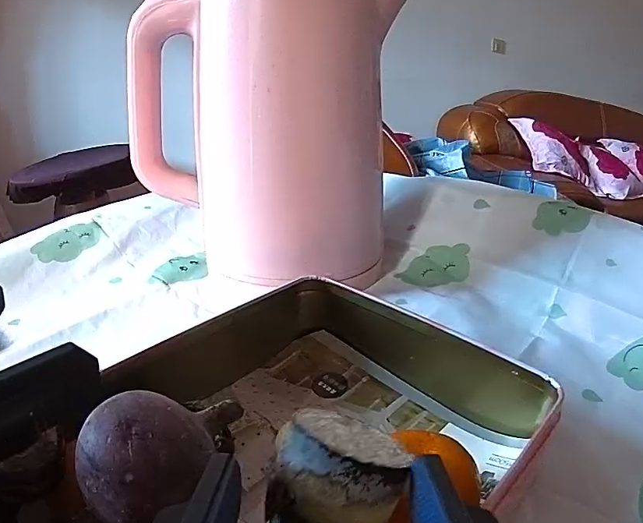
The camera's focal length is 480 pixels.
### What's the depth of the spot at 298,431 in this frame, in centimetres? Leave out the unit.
11.2

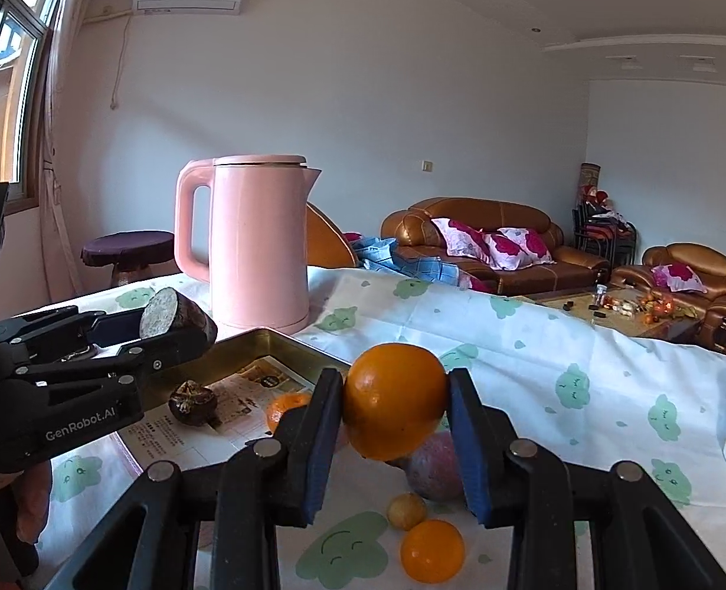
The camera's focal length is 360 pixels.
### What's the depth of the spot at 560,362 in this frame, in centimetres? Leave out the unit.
37.7

